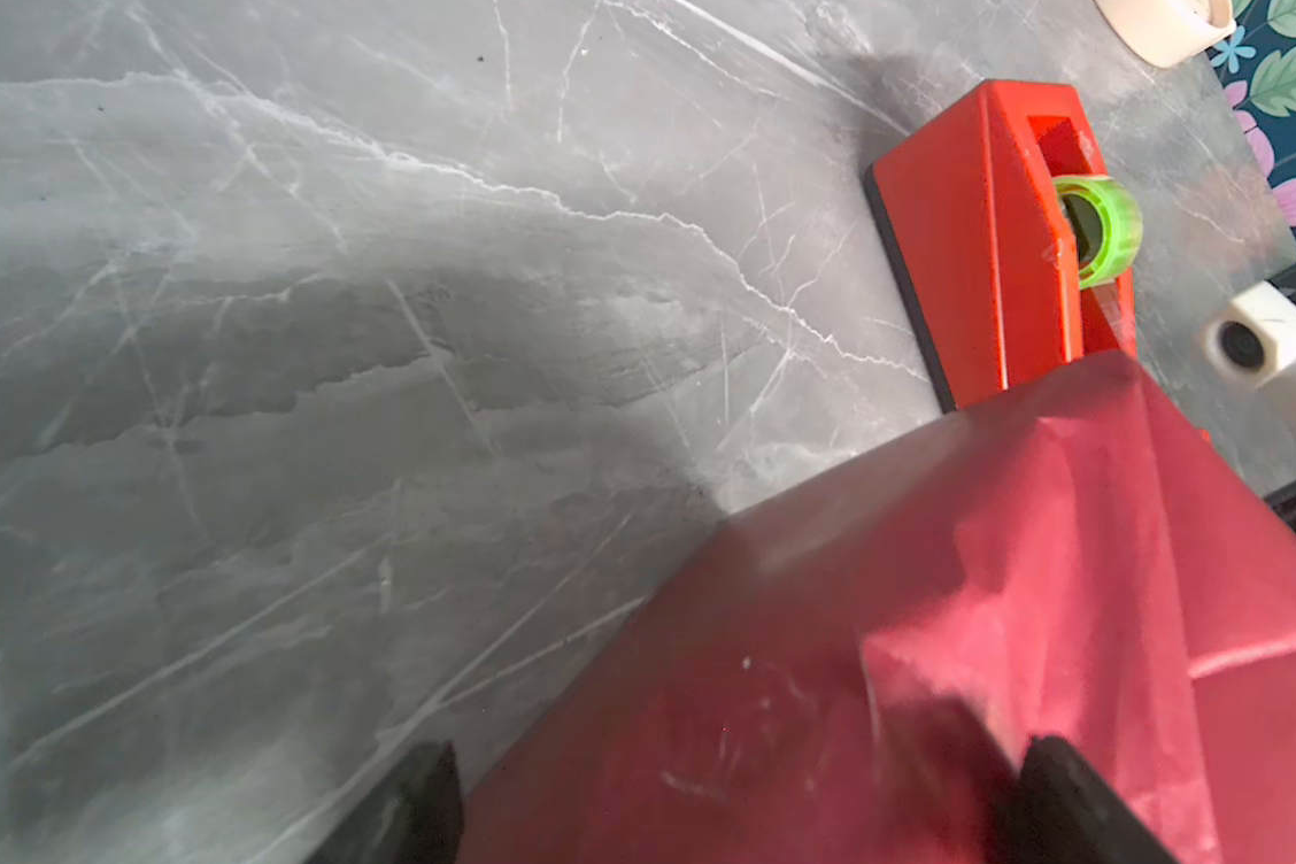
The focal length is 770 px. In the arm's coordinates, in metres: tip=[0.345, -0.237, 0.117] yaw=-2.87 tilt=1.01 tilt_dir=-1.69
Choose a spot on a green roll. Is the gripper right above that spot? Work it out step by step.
Green roll: pixel (1102, 228)
Spot straight below the gripper: (735, 789)
Error right in the picture ≈ 0.179 m
Error up in the picture ≈ 0.156 m
Picture right, in the arm's axes = (cos(yaw), sin(yaw)) = (cos(-2.87), sin(-2.87)) = (-0.963, -0.268)
Picture up, in the arm's axes = (-sin(yaw), cos(yaw)) = (0.268, -0.963)
Move = error right * picture right + error up * picture up = 0.179 * (-0.963, -0.268) + 0.156 * (0.268, -0.963) = (-0.131, -0.198) m
Target = tip + move = (0.345, -0.237) + (-0.131, -0.198) = (0.214, -0.435) m
Distance to move = sqrt((-0.131)^2 + (-0.198)^2) = 0.237 m
Lined up (within 0.02 m)? 0.237 >= 0.02, so no
